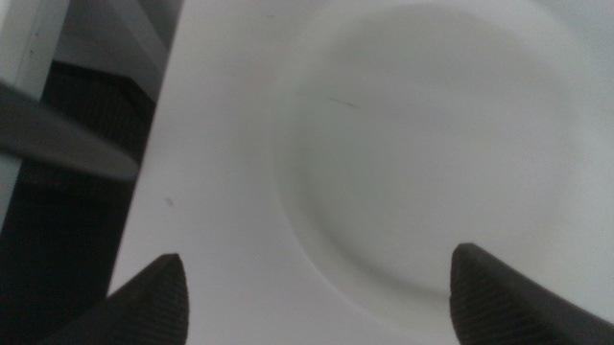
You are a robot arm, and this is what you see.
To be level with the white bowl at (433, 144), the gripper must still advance 11.9 centimeters.
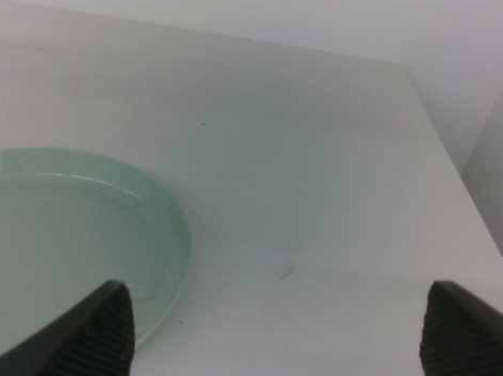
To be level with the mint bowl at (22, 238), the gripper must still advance 16.0 centimeters.
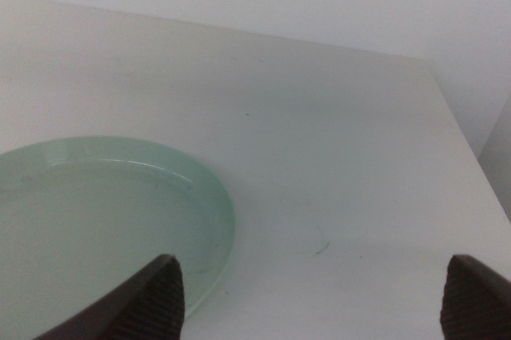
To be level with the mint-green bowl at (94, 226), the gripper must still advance 15.5 centimeters.
